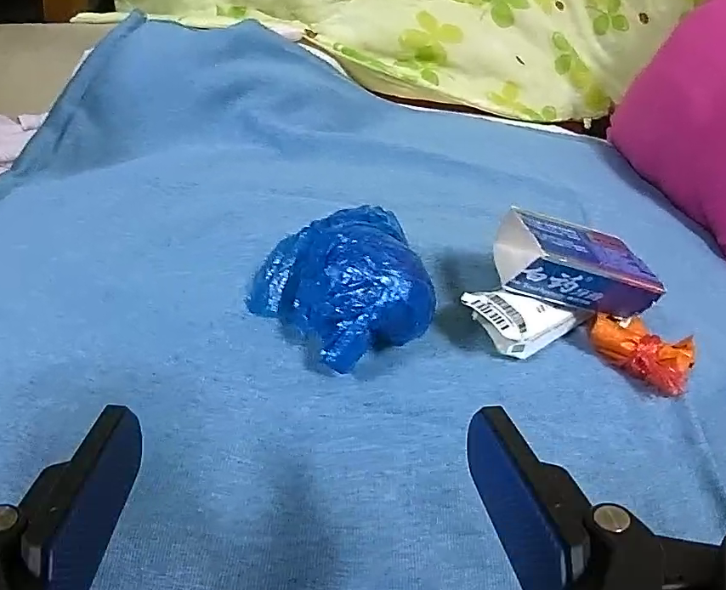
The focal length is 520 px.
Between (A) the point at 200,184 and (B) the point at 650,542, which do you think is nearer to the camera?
(B) the point at 650,542

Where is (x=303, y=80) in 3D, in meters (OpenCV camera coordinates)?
(-0.061, -0.234, 0.533)

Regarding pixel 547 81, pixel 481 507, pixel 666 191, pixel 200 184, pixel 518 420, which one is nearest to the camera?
pixel 481 507

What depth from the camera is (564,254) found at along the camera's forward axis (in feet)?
0.841

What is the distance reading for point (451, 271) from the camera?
0.348 m

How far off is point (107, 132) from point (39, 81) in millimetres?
160

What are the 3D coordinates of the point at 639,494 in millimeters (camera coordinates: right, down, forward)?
(140, 98, 220)

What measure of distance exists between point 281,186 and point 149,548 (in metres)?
0.307

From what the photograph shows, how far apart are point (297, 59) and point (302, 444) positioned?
0.463m

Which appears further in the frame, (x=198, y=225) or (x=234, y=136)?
(x=234, y=136)

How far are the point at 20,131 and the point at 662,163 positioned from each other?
0.721m

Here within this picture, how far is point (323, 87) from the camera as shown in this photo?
1.790 ft

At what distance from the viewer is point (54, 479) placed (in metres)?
0.077

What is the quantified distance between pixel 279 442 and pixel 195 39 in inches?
18.46

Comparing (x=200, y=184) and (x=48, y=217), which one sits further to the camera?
(x=200, y=184)

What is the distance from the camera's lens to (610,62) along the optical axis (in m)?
0.771

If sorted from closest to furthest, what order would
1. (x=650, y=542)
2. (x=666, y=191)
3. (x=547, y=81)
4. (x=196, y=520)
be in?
1. (x=650, y=542)
2. (x=196, y=520)
3. (x=666, y=191)
4. (x=547, y=81)

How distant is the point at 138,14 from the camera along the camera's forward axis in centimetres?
53.2

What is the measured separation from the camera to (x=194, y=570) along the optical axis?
171 millimetres

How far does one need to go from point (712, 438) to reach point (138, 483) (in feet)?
0.992

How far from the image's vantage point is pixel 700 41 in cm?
48.4

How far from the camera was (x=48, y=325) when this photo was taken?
253 millimetres

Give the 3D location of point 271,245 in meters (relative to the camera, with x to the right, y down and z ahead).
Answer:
(-0.061, -0.033, 0.346)
